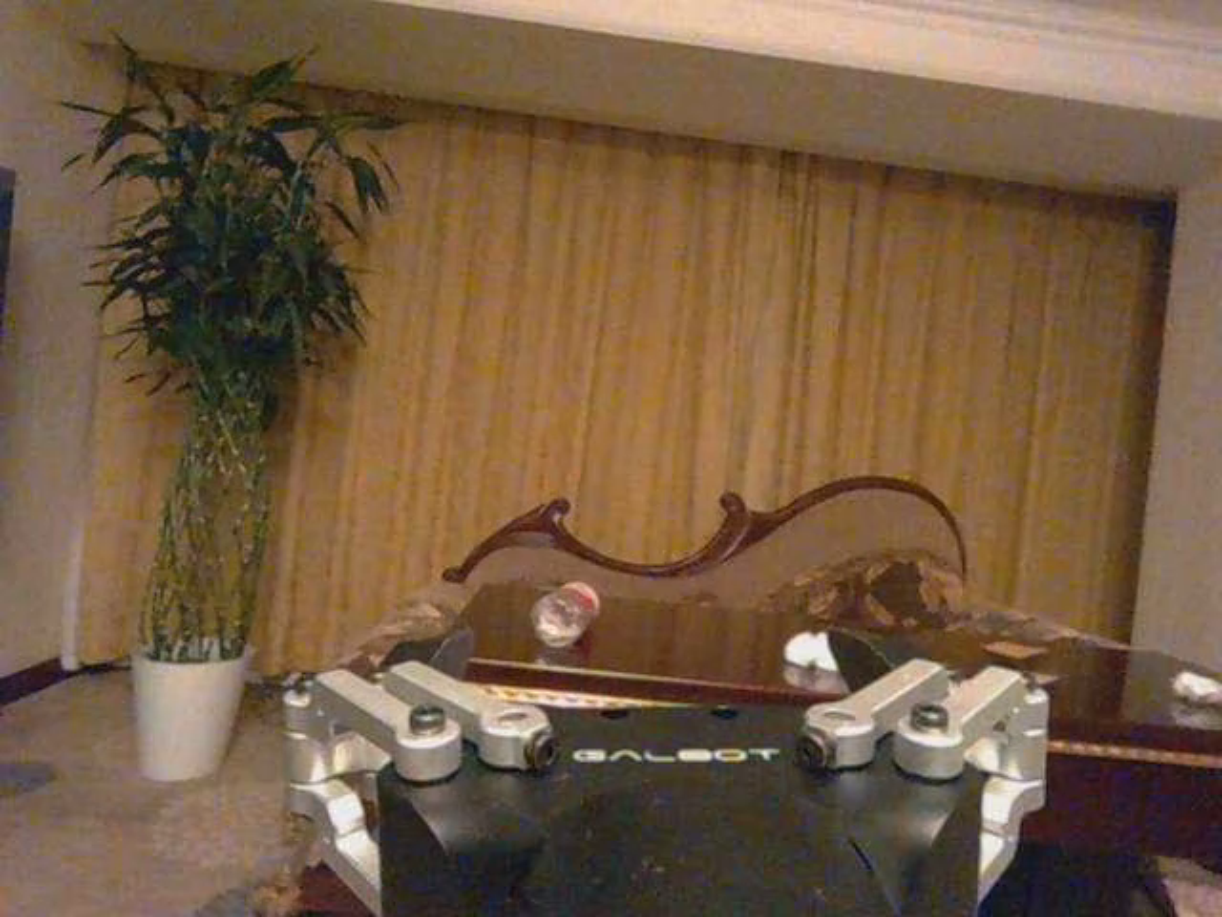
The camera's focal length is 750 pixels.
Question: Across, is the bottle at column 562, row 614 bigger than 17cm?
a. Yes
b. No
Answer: b

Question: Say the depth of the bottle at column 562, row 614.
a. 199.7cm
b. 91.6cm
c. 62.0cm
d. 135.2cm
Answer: b

